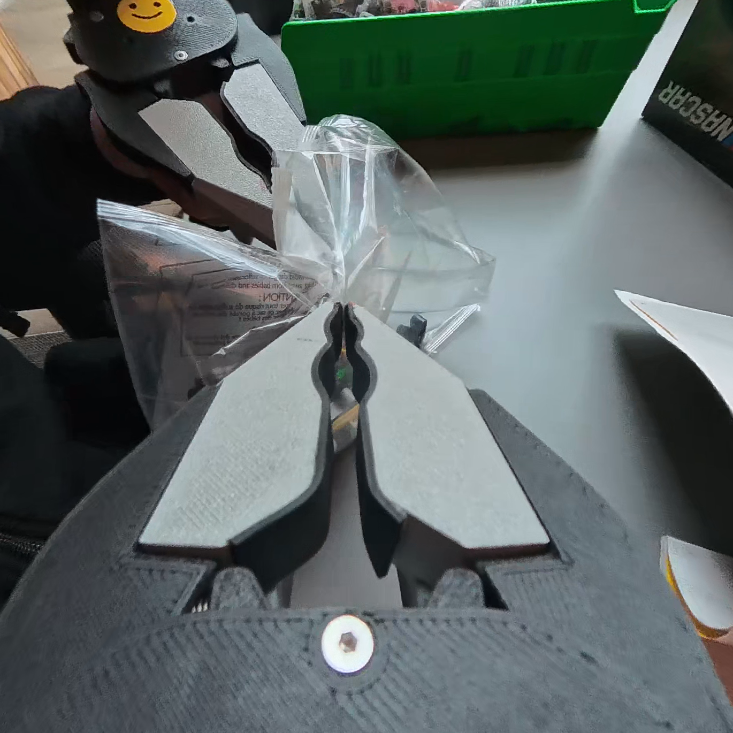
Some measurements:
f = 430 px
Please estimate how far the green bin located at (471, 67) lies from pixel (155, 503).
A. 38.5 centimetres
B. 10.7 centimetres
C. 20.3 centimetres
-> A
What's the as-the-crow-flies distance from pixel (350, 369) to pixel (628, 469)?
A. 17.1 centimetres
B. 31.5 centimetres
-> A
From the camera, how far is the green bin located at (471, 67)?
A. 33.1 centimetres
B. 67.0 centimetres
C. 16.4 centimetres
-> A
